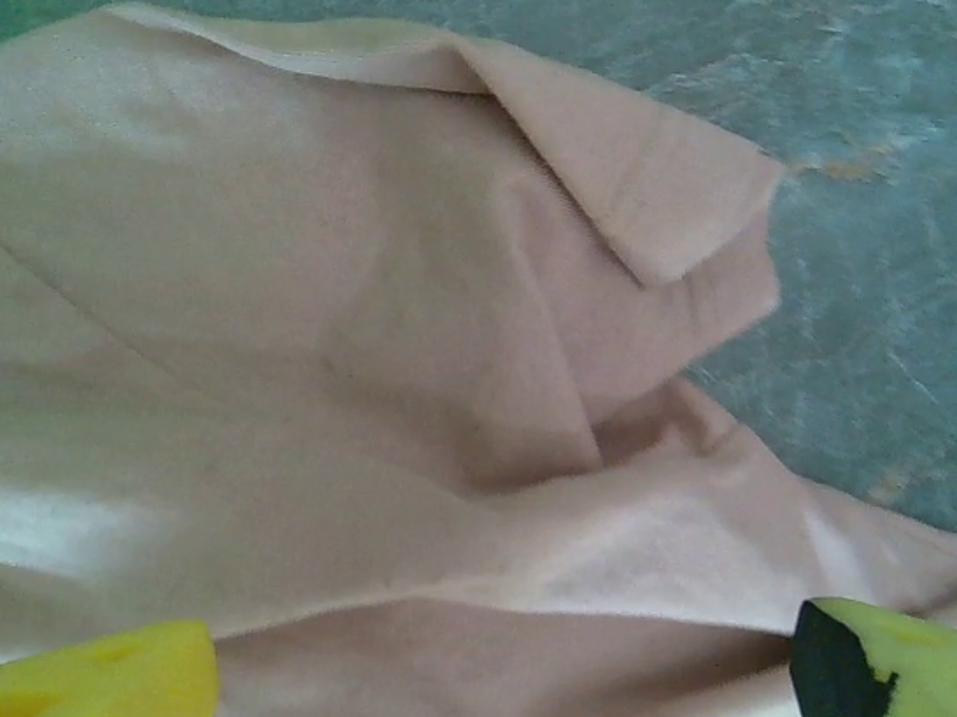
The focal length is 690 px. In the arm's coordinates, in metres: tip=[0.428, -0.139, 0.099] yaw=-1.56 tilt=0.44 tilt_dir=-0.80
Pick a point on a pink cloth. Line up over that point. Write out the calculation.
Pink cloth: at (323, 318)
Where the gripper would land: (420, 509)
Offset right in the picture ≈ -0.016 m
Offset up in the picture ≈ 0.039 m
Picture right, in the arm's axes = (cos(yaw), sin(yaw)) = (cos(-1.56), sin(-1.56)) = (0.011, -1.000)
Picture up, in the arm's axes = (-sin(yaw), cos(yaw)) = (1.000, 0.011)
Move = offset right × picture right + offset up × picture up = -0.016 × (0.011, -1.000) + 0.039 × (1.000, 0.011) = (0.039, 0.016) m
New position = tip + move = (0.428, -0.139) + (0.039, 0.016) = (0.467, -0.123) m
Length of the move = √(0.039² + 0.016²) = 0.042 m
Lined up before moving (within 0.02 m)? 0.042 ≥ 0.02, so no
